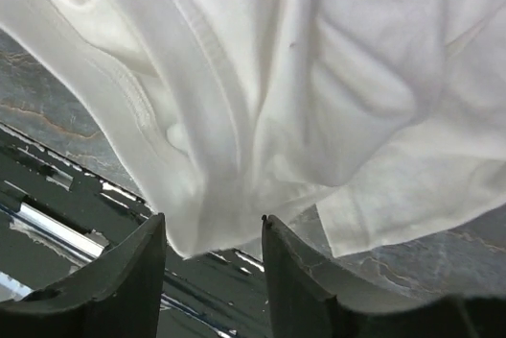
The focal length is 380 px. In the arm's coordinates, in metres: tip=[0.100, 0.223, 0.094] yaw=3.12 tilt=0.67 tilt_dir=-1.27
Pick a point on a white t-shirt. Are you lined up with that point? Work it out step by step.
White t-shirt: pixel (253, 84)
Spot straight below the gripper: (218, 221)
Offset right in the image ~ 0.015 m
Offset up in the image ~ 0.055 m
Image right, in the arm's axes = (cos(yaw), sin(yaw)) = (cos(3.12), sin(3.12)) = (-1.000, 0.022)
Image up, in the arm's axes = (-sin(yaw), cos(yaw)) = (-0.022, -1.000)
Move = offset right * image right + offset up * image up = 0.015 * (-1.000, 0.022) + 0.055 * (-0.022, -1.000) = (-0.016, -0.055) m
Target = tip + move = (0.100, 0.223) + (-0.016, -0.055) = (0.084, 0.168) m
Length of the move = sqrt((-0.016)**2 + (-0.055)**2) = 0.057 m
Lined up (within 0.02 m)? 0.057 >= 0.02, so no
